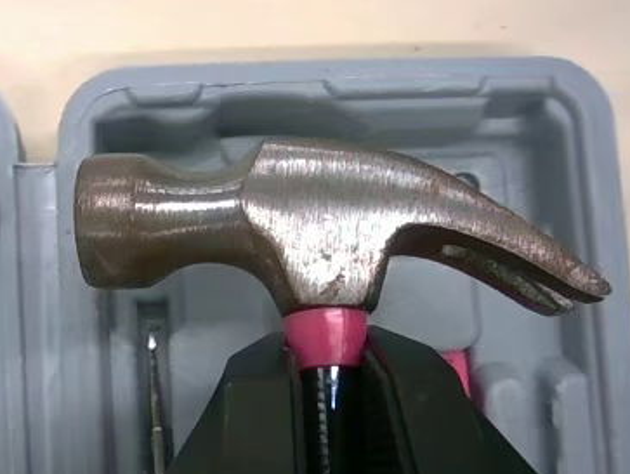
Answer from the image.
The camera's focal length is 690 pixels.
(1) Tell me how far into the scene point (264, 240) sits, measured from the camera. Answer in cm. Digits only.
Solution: 9.1
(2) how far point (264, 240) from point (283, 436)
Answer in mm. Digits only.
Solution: 29
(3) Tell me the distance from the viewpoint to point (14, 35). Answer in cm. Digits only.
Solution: 15.9
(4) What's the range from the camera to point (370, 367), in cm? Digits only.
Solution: 8.7
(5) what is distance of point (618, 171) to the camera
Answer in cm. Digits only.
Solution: 15.2
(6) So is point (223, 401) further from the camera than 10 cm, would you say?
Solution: no
